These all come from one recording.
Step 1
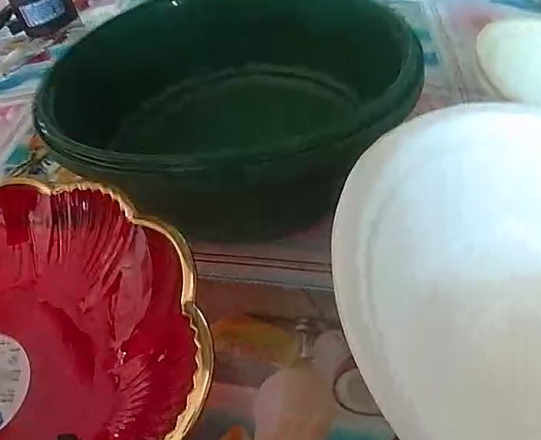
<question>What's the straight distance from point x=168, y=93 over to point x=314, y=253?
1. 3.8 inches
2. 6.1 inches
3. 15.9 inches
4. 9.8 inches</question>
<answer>2</answer>
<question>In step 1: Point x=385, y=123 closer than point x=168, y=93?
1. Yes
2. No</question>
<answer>1</answer>
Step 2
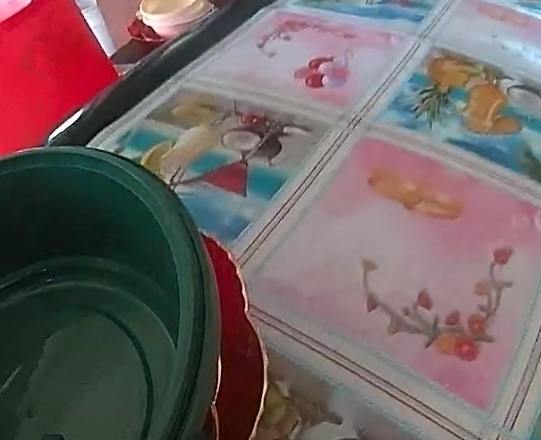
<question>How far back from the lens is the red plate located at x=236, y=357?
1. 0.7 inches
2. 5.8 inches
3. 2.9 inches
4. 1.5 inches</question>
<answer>2</answer>
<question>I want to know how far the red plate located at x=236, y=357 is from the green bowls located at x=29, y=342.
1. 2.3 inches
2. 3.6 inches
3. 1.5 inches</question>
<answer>2</answer>
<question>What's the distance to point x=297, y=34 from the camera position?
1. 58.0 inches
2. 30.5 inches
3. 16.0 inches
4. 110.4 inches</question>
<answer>3</answer>
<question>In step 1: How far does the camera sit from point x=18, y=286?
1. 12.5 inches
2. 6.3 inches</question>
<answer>2</answer>
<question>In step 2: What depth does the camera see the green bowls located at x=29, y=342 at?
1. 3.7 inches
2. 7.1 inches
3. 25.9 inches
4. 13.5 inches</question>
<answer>2</answer>
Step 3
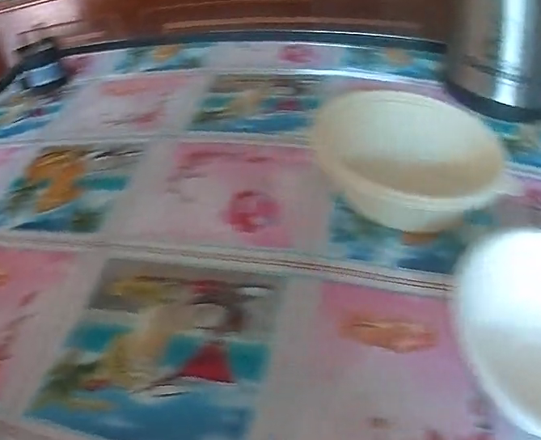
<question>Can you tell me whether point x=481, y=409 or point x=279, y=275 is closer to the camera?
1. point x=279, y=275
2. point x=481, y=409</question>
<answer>2</answer>
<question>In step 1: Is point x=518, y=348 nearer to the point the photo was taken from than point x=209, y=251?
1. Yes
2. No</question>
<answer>1</answer>
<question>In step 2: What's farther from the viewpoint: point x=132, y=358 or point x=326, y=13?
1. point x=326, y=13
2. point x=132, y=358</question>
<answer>1</answer>
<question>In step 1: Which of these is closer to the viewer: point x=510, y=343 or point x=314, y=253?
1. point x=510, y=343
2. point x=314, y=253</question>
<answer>1</answer>
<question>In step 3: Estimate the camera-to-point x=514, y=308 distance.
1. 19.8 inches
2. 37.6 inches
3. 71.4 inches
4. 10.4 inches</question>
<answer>4</answer>
